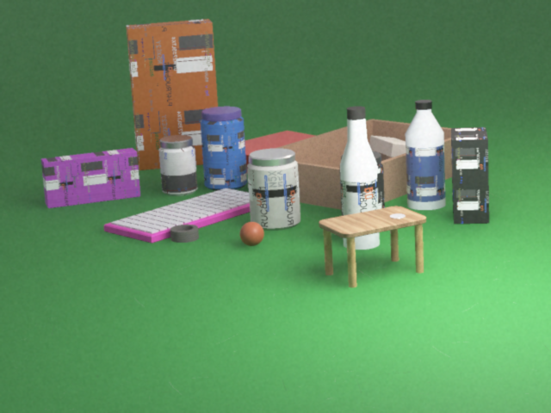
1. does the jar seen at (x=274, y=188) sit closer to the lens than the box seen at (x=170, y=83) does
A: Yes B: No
A
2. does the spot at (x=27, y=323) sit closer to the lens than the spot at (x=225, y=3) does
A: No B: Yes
B
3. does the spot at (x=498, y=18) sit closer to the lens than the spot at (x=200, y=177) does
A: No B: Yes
A
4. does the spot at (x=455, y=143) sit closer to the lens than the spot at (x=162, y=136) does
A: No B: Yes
B
